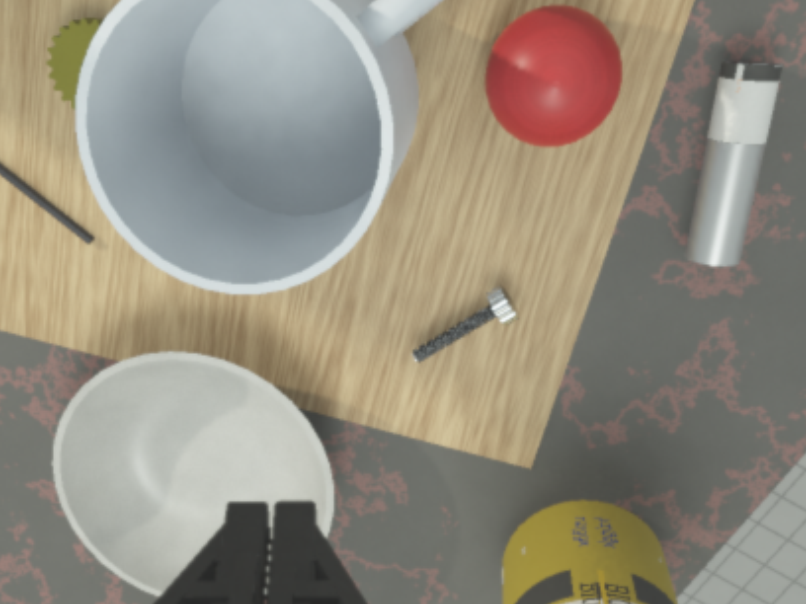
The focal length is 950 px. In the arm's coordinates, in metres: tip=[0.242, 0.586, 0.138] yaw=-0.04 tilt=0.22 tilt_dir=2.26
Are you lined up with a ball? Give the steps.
Ball: at (554, 75)
Spot straight below the gripper: (408, 192)
Offset right in the picture ≈ 0.045 m
Offset up in the picture ≈ 0.044 m
Picture right, in the arm's axes = (cos(yaw), sin(yaw)) = (cos(-0.04), sin(-0.04)) = (0.999, -0.040)
Picture up, in the arm's axes = (-sin(yaw), cos(yaw)) = (0.040, 0.999)
Move = offset right × picture right + offset up × picture up = 0.045 × (0.999, -0.040) + 0.044 × (0.040, 0.999) = (0.047, 0.042) m
New position = tip + move = (0.242, 0.586) + (0.047, 0.042) = (0.289, 0.628) m
Distance to move = √(0.047² + 0.042²) = 0.063 m
Lined up (within 0.02 m)? 0.063 ≥ 0.02, so no
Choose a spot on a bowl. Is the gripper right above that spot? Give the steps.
Bowl: at (178, 460)
Spot straight below the gripper: (408, 192)
Offset right in the picture ≈ -0.093 m
Offset up in the picture ≈ -0.115 m
Picture right, in the arm's axes = (cos(yaw), sin(yaw)) = (cos(-0.04), sin(-0.04)) = (0.999, -0.040)
Picture up, in the arm's axes = (-sin(yaw), cos(yaw)) = (0.040, 0.999)
Move = offset right × picture right + offset up × picture up = -0.093 × (0.999, -0.040) + (-0.115) × (0.040, 0.999) = (-0.098, -0.111) m
New position = tip + move = (0.242, 0.586) + (-0.098, -0.111) = (0.144, 0.475) m
Distance to move = √((-0.098)² + (-0.111)²) = 0.148 m
Lined up (within 0.02 m)? 0.148 ≥ 0.02, so no
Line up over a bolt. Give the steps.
Bolt: at (473, 322)
Spot straight below the gripper: (408, 192)
Offset right in the picture ≈ 0.026 m
Offset up in the picture ≈ -0.046 m
Picture right, in the arm's axes = (cos(yaw), sin(yaw)) = (cos(-0.04), sin(-0.04)) = (0.999, -0.040)
Picture up, in the arm's axes = (-sin(yaw), cos(yaw)) = (0.040, 0.999)
Move = offset right × picture right + offset up × picture up = 0.026 × (0.999, -0.040) + (-0.046) × (0.040, 0.999) = (0.024, -0.047) m
New position = tip + move = (0.242, 0.586) + (0.024, -0.047) = (0.266, 0.539) m
Distance to move = √(0.024² + (-0.047)²) = 0.053 m
Lined up already (within 0.02 m)? 0.053 ≥ 0.02, so no
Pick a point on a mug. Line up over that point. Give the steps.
Mug: at (255, 113)
Spot straight below the gripper: (408, 192)
Offset right in the picture ≈ -0.055 m
Offset up in the picture ≈ 0.027 m
Picture right, in the arm's axes = (cos(yaw), sin(yaw)) = (cos(-0.04), sin(-0.04)) = (0.999, -0.040)
Picture up, in the arm's axes = (-sin(yaw), cos(yaw)) = (0.040, 0.999)
Move = offset right × picture right + offset up × picture up = -0.055 × (0.999, -0.040) + 0.027 × (0.040, 0.999) = (-0.054, 0.029) m
New position = tip + move = (0.242, 0.586) + (-0.054, 0.029) = (0.188, 0.615) m
Distance to move = √((-0.054)² + 0.029²) = 0.061 m
Lined up already (within 0.02 m)? 0.061 ≥ 0.02, so no
